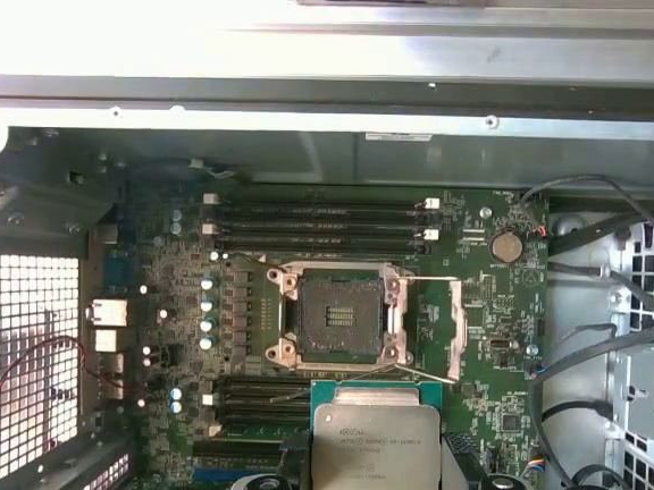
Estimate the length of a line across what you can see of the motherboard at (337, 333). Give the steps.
Actual span: about 28.5 cm
Edge pixels: (139, 330), (542, 338)
Span in the image = sqrt((542 - 139)^2 + (338 - 330)^2) = 403 px
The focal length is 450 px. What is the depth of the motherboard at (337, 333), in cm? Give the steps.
Depth = focal length * actual span / span in the image = 450 * 28.5 / 403 = 31.8 cm
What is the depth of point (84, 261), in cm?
28.5
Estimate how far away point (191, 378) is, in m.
0.318
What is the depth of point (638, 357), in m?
0.231
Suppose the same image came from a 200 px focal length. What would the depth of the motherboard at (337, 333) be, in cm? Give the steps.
Depth = focal length * actual span / span in the image = 200 * 28.5 / 403 = 14.1 cm
